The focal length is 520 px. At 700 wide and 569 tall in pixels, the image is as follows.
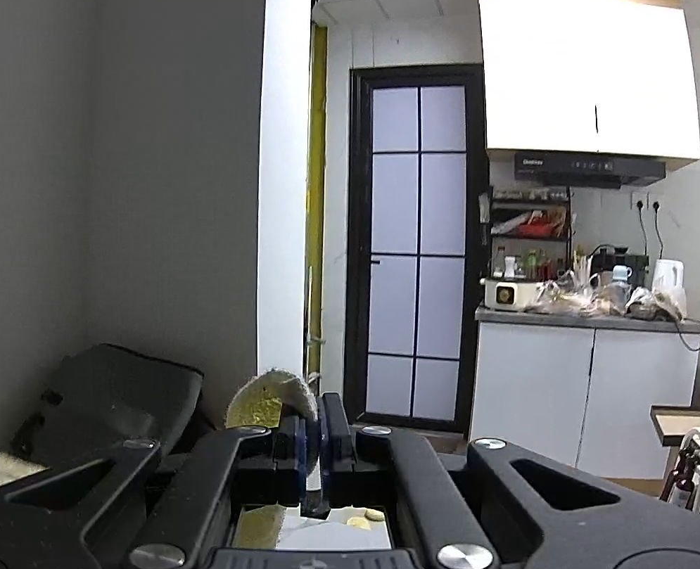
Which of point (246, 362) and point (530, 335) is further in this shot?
point (530, 335)

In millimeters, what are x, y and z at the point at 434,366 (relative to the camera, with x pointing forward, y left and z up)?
(2722, -448, -430)

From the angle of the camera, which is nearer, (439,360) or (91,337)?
(91,337)

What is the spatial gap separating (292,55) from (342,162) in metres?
1.639

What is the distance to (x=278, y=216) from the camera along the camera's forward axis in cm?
110.5

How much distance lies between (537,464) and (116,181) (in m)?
1.193

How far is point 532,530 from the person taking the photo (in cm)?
6.3

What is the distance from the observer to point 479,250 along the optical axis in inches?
100.22

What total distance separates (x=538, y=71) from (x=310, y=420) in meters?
2.288

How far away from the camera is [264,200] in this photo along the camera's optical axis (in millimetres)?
1039

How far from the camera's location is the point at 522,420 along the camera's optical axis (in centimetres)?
206.2

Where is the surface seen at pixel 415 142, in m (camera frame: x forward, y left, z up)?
(2.664, -0.348, 0.744)

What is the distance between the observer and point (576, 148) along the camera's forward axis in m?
2.010

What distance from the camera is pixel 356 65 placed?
2.691m

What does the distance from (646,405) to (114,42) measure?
2.259 metres

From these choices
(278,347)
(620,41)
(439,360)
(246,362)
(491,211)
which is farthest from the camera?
(439,360)

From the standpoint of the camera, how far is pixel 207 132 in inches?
40.28

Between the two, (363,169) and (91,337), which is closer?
(91,337)

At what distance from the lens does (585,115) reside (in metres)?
1.983

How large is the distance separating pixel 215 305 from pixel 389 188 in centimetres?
182.7

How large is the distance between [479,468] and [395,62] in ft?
9.297

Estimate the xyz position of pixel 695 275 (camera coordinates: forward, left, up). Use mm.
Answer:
(2191, -1728, 42)

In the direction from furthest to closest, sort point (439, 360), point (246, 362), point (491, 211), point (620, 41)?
point (439, 360) > point (491, 211) > point (620, 41) > point (246, 362)
